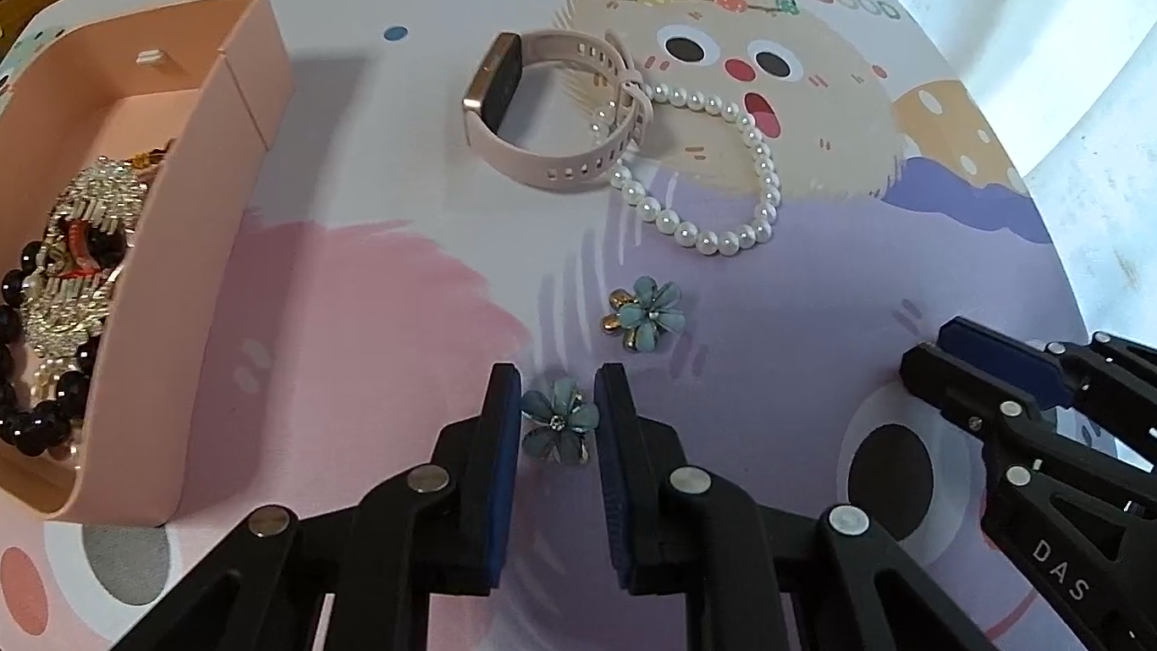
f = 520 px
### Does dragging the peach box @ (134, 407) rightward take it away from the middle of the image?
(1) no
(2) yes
(1)

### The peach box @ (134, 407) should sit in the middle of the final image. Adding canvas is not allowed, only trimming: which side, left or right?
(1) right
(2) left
(1)

